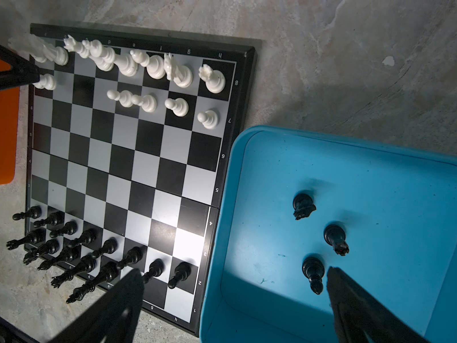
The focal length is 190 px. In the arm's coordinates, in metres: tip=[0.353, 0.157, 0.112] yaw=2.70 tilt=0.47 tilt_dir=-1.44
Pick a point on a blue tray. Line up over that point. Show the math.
Blue tray: pixel (413, 204)
Where the gripper would land: (259, 214)
Gap right in the picture ≈ 0.127 m
Gap up in the picture ≈ 0.018 m
Picture right, in the arm's axes = (cos(yaw), sin(yaw)) = (cos(2.70), sin(2.70)) = (-0.904, 0.427)
Picture up, in the arm's axes = (-sin(yaw), cos(yaw)) = (-0.427, -0.904)
Move = gap right · picture right + gap up · picture up = 0.127 · (-0.904, 0.427) + 0.018 · (-0.427, -0.904) = (-0.122, 0.038) m
Goal = tip + move = (0.353, 0.157) + (-0.122, 0.038) = (0.231, 0.195) m
Distance to move = √((-0.122)² + 0.038²) = 0.128 m
Lined up to begin with (within 0.02 m)? 0.128 ≥ 0.02, so no
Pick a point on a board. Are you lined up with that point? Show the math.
Board: pixel (126, 168)
Where the gripper would land: (259, 214)
Gap right in the picture ≈ -0.145 m
Gap up in the picture ≈ 0.043 m
Picture right, in the arm's axes = (cos(yaw), sin(yaw)) = (cos(2.70), sin(2.70)) = (-0.904, 0.427)
Picture up, in the arm's axes = (-sin(yaw), cos(yaw)) = (-0.427, -0.904)
Move = gap right · picture right + gap up · picture up = -0.145 · (-0.904, 0.427) + 0.043 · (-0.427, -0.904) = (0.113, -0.101) m
Goal = tip + move = (0.353, 0.157) + (0.113, -0.101) = (0.466, 0.056) m
Distance to move = √(0.113² + (-0.101)²) = 0.152 m
Lined up (within 0.02 m)? 0.152 ≥ 0.02, so no
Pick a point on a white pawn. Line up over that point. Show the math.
White pawn: pixel (177, 105)
Where the gripper would land: (259, 214)
Gap right in the picture ≈ -0.071 m
Gap up in the picture ≈ 0.099 m
Picture right, in the arm's axes = (cos(yaw), sin(yaw)) = (cos(2.70), sin(2.70)) = (-0.904, 0.427)
Picture up, in the arm's axes = (-sin(yaw), cos(yaw)) = (-0.427, -0.904)
Move = gap right · picture right + gap up · picture up = -0.071 · (-0.904, 0.427) + 0.099 · (-0.427, -0.904) = (0.022, -0.120) m
Goal = tip + move = (0.353, 0.157) + (0.022, -0.120) = (0.375, 0.037) m
Distance to move = √(0.022² + (-0.120)²) = 0.122 m
Lined up to begin with (within 0.02 m)? 0.122 ≥ 0.02, so no
